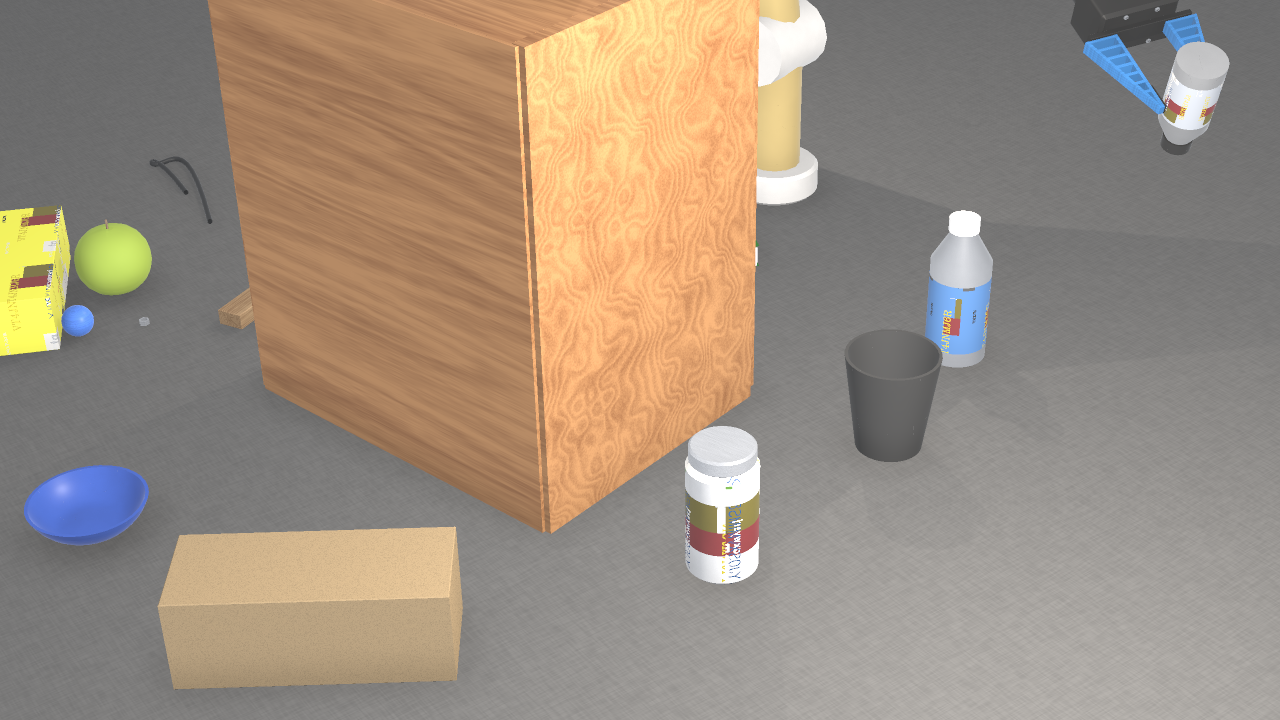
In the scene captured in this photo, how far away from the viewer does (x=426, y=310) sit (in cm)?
163.4

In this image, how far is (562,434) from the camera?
63.79 inches

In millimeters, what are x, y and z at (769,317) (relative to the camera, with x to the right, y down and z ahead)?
(134, -44, 1966)

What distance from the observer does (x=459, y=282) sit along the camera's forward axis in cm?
158.6

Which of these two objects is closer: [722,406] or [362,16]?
[362,16]

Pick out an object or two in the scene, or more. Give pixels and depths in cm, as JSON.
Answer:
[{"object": "bottle", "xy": [1191, 95], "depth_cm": 177.6}, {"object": "cup", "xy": [888, 401], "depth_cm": 169.4}]

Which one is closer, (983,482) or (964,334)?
(983,482)

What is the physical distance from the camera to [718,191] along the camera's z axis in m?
1.68

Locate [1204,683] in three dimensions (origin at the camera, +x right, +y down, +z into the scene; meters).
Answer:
(0.440, 0.252, 1.477)

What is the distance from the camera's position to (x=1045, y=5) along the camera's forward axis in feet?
8.83

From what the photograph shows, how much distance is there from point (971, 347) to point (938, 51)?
804mm

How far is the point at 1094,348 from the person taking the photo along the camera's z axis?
1.90m

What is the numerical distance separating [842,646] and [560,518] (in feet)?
0.94

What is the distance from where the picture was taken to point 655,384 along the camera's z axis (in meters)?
1.71

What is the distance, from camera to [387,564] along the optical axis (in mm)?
1486

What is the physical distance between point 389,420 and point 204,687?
34.2cm

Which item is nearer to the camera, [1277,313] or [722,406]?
[722,406]

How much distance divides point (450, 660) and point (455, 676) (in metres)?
0.02
